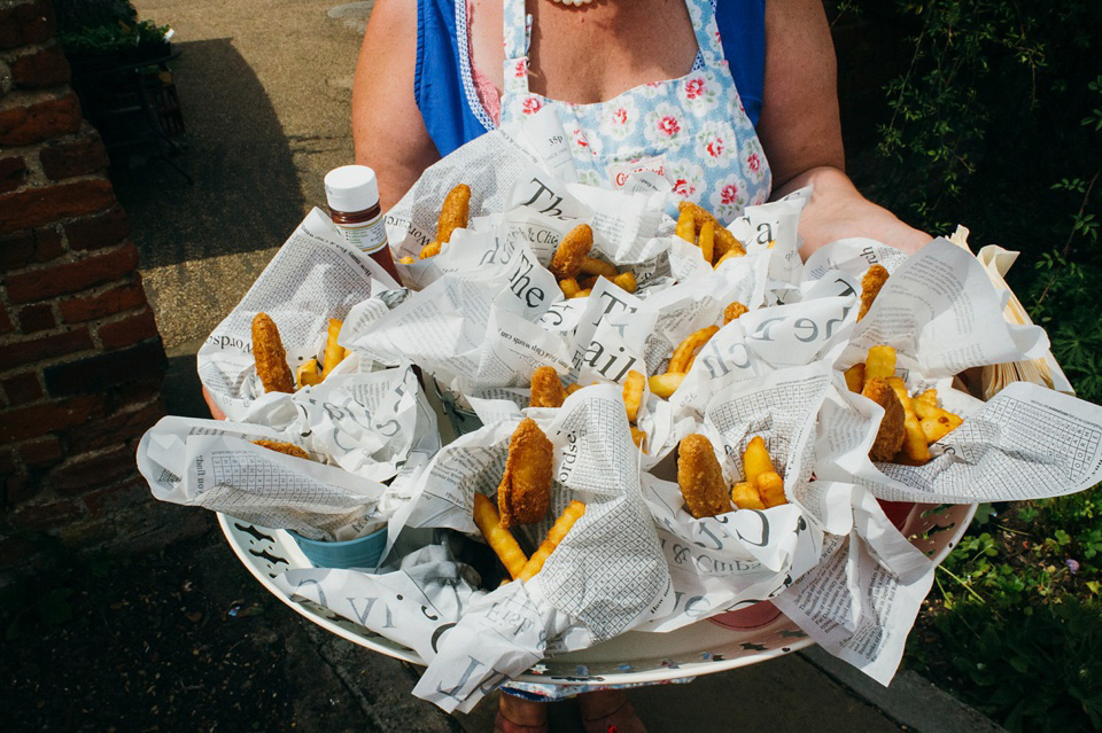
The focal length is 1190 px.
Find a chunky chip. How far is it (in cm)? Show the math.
Pixel: (552, 539)
Edge pixels: (521, 582), (581, 503)
Size in the image = sqrt((581 - 521)^2 + (582 - 503)^2) = 99 px
Physical size ≈ 7.3 cm
Distance = focal length * physical size / size in the image = 1190 * 7.3 / 99 = 87.7 cm
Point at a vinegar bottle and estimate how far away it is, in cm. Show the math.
Pixel: (359, 212)
Edge pixels: (339, 168), (398, 282)
Size in the image = sqrt((398 - 339)^2 + (282 - 168)^2) = 128 px
Physical size ≈ 10.7 cm
Distance = focal length * physical size / size in the image = 1190 * 10.7 / 128 = 99.5 cm
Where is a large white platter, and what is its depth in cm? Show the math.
Pixel: (614, 653)
Edge pixels: (241, 561), (941, 555)
Size in the image = sqrt((941 - 241)^2 + (561 - 555)^2) = 700 px
Physical size ≈ 51.9 cm
Distance = focal length * physical size / size in the image = 1190 * 51.9 / 700 = 88.2 cm
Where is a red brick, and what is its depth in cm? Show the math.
Pixel: (72, 275)
Edge pixels: (8, 293), (137, 257)
Size in the image = sqrt((137 - 8)^2 + (293 - 257)^2) = 134 px
Physical size ≈ 16.9 cm
Distance = focal length * physical size / size in the image = 1190 * 16.9 / 134 = 150.1 cm
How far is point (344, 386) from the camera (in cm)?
97.0
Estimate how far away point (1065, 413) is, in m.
0.909
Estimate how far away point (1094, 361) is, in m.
1.882
